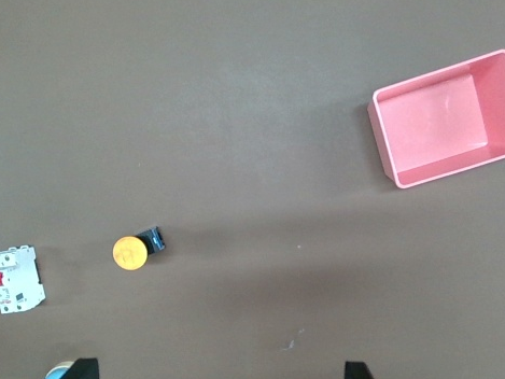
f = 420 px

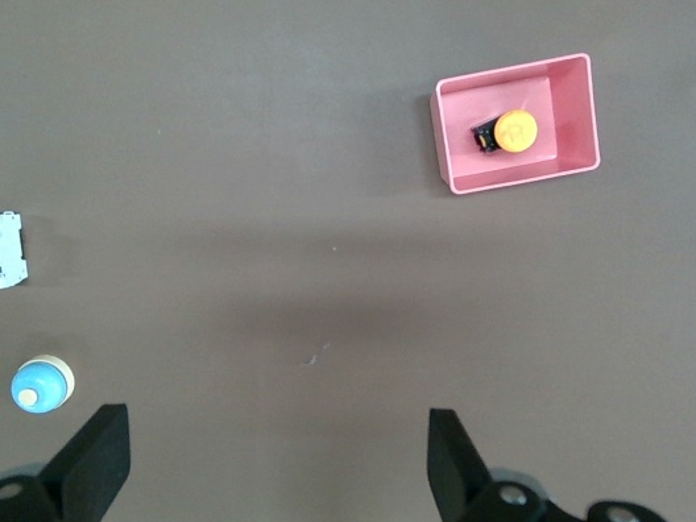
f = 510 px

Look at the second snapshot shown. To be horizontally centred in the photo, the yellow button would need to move left.
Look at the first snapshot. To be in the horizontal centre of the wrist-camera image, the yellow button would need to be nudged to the right.
